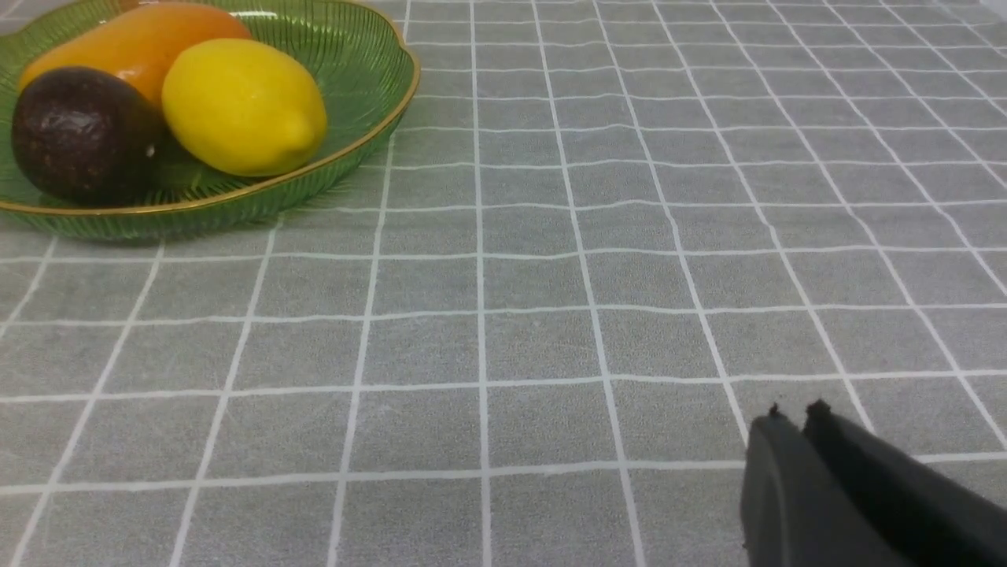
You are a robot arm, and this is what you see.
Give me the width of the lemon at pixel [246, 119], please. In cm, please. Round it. About 7 centimetres.
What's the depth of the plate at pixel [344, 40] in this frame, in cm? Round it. 44 centimetres.
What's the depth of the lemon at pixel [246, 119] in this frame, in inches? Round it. The lemon at pixel [246, 119] sits about 13 inches away.
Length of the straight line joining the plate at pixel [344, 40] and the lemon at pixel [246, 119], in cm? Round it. I'd say 14 centimetres.
